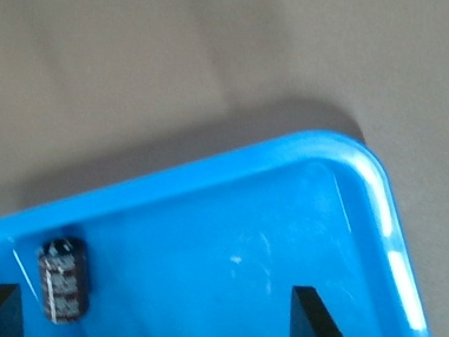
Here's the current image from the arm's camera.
* **the dark brown cylindrical capacitor near <61, 257> major axis length (inches):** 2.0
* **distance from camera to the dark brown cylindrical capacitor near <61, 257> (inches):** 11.0
* **object width the dark brown cylindrical capacitor near <61, 257> (inches):** 1.1
